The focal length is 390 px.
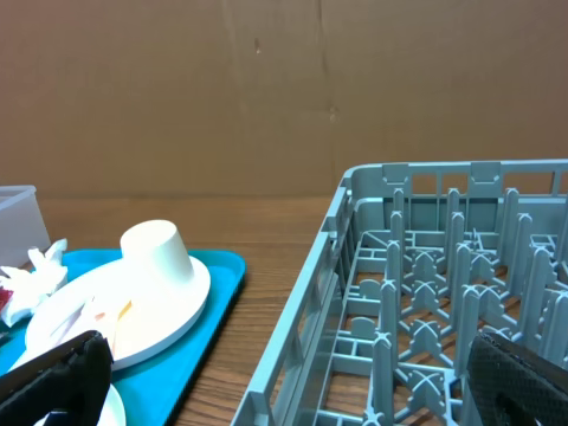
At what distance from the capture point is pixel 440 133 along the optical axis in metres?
0.553

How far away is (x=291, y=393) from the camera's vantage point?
22.7cm

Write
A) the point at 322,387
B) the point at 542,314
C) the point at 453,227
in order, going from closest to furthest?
the point at 322,387, the point at 542,314, the point at 453,227

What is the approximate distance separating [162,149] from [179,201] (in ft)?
0.324

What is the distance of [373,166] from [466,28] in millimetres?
230

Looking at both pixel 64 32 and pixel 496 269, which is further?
pixel 64 32

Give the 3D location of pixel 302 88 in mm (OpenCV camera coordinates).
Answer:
(28, -189, 579)

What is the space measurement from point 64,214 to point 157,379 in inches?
20.95

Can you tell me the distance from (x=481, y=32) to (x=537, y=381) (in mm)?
532

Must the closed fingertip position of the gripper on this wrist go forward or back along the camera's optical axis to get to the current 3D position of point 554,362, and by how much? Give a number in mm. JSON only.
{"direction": "forward", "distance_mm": 172}

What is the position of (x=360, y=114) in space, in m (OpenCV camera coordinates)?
(0.114, -0.148, 0.573)

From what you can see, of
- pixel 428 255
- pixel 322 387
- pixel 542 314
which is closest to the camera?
pixel 322 387

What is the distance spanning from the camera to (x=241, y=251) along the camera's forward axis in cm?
51.4

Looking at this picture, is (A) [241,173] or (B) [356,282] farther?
(A) [241,173]

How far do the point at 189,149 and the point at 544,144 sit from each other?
21.74 inches

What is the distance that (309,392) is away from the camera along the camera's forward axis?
0.250 m

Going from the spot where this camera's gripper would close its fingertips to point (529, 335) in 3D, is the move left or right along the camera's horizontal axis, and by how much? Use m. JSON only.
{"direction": "right", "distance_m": 0.194}

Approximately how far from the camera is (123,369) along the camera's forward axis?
344mm

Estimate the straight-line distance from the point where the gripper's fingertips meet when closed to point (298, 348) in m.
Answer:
0.152

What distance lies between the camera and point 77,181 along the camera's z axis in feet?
2.597

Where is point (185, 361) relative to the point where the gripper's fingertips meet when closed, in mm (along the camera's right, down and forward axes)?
(-89, 98, 248)

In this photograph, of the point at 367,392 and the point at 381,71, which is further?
the point at 381,71

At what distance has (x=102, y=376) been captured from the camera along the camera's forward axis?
0.093 m

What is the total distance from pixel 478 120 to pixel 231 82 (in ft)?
1.218

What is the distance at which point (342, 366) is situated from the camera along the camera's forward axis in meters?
0.305

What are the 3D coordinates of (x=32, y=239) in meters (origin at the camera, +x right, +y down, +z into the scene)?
(-0.373, 0.039, 0.570)

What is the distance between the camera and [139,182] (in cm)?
74.8
